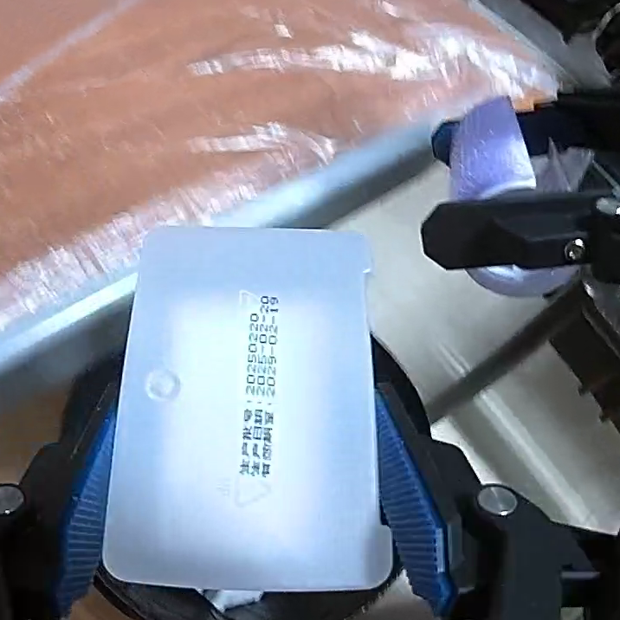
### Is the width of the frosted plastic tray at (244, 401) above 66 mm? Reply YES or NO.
NO.

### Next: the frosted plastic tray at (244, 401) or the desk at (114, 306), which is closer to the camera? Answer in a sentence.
The frosted plastic tray at (244, 401) and the desk at (114, 306) differ in depth, and the closer of them is the frosted plastic tray.

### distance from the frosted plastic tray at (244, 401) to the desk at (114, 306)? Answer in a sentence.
The Euclidean distance from the frosted plastic tray at (244, 401) to the desk at (114, 306) measures 8.0 cm.

